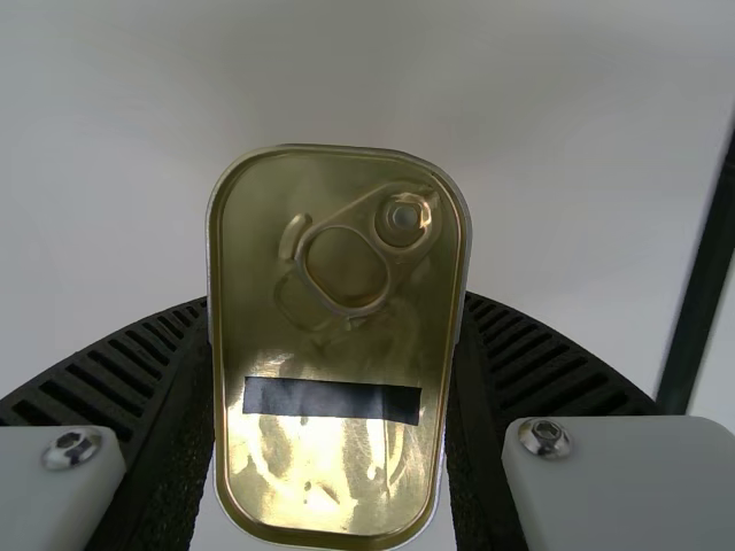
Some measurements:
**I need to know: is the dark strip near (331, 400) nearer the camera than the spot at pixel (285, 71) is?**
yes

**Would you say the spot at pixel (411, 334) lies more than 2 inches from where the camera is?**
yes

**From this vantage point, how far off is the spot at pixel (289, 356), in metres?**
around 0.098 metres

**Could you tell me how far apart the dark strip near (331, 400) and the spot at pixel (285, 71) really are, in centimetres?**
around 15.4 centimetres

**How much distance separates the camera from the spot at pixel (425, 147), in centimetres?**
around 19.8 centimetres

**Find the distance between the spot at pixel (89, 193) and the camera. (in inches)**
around 8.2 inches

